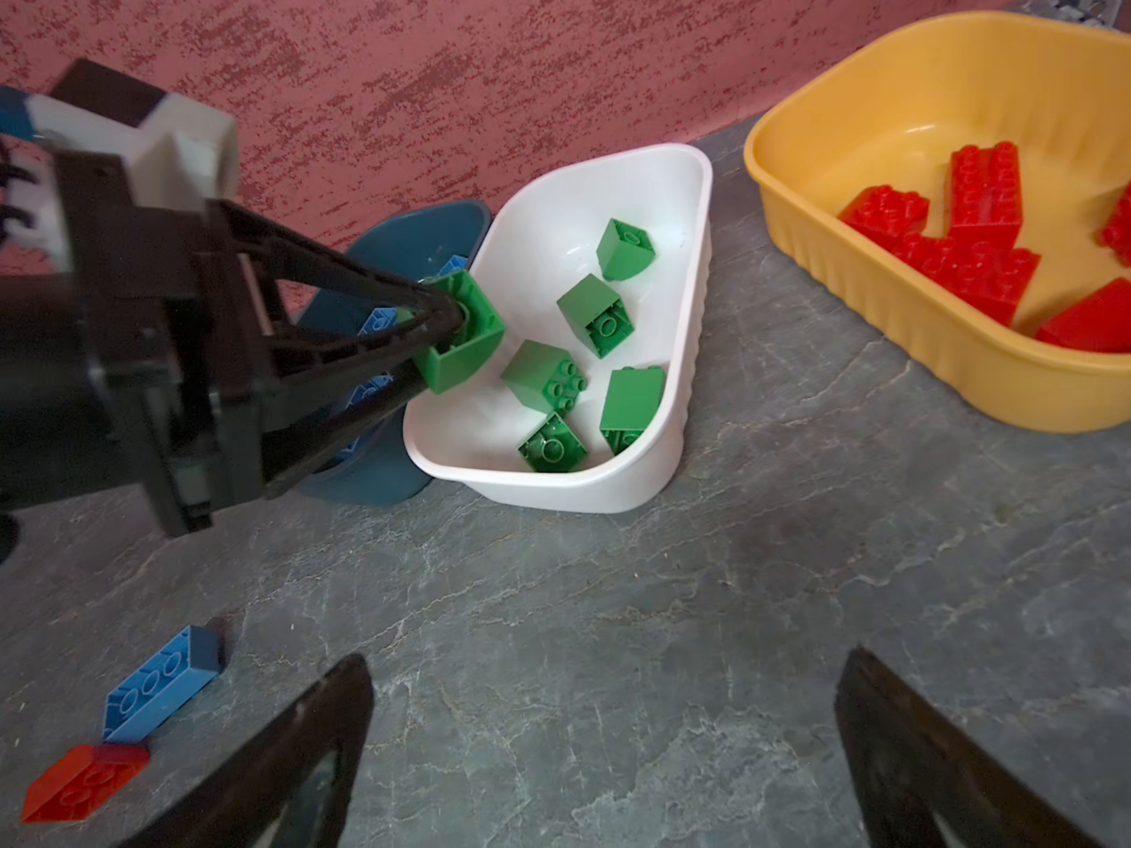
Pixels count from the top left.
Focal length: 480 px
- In image coordinates, must the green lego seen at (x=589, y=304) move up or down to reach the yellow tub seen at (x=1108, y=104)?
- up
- In terms of width, is the green lego seen at (x=589, y=304) smaller than 0.03 m?
- no
- Given the yellow tub seen at (x=1108, y=104), is the white tub seen at (x=646, y=186) left or right of it in the image?
- left
